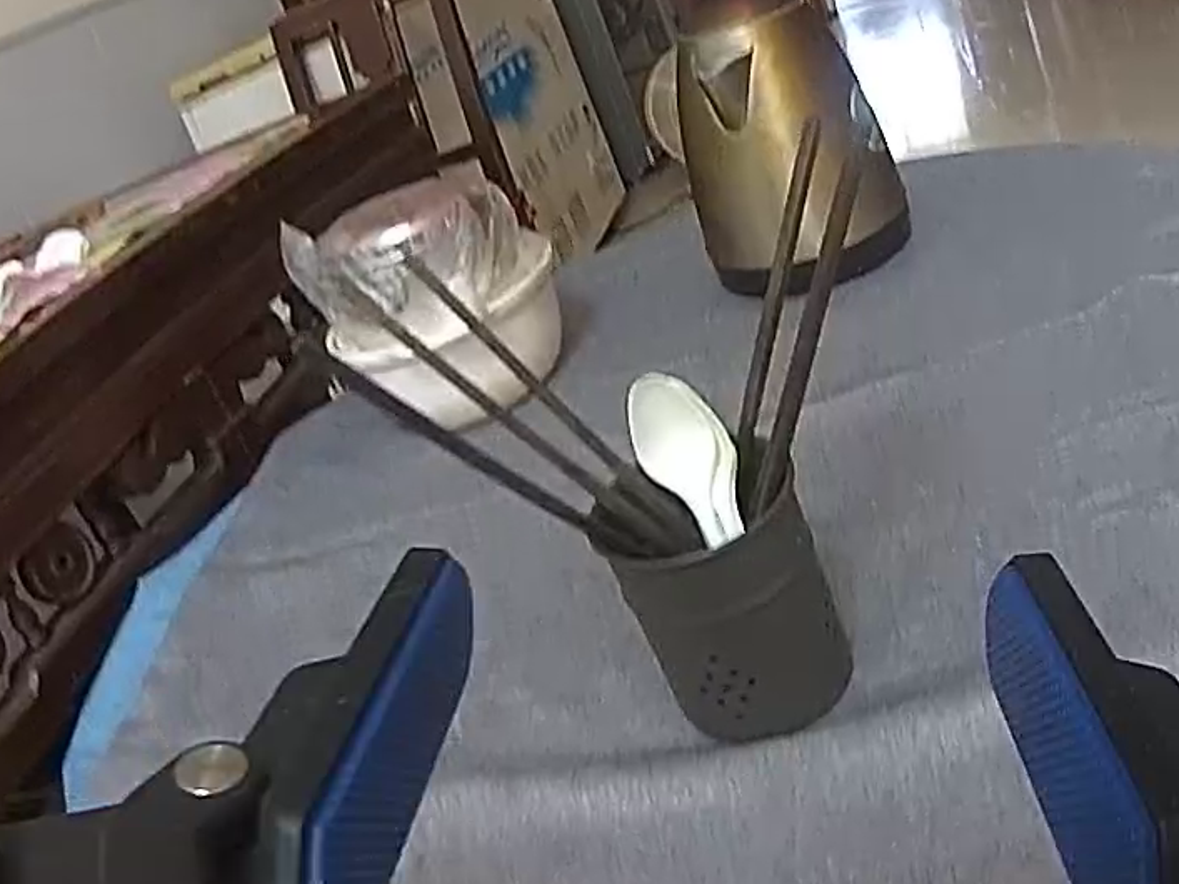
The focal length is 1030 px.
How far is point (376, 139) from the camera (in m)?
1.067
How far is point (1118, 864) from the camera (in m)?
0.075
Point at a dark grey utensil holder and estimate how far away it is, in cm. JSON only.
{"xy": [744, 629], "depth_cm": 35.5}
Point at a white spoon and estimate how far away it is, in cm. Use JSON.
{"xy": [679, 441], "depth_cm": 39.4}
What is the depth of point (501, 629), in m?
0.494
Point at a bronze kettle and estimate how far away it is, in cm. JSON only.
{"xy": [762, 64], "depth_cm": 68.3}
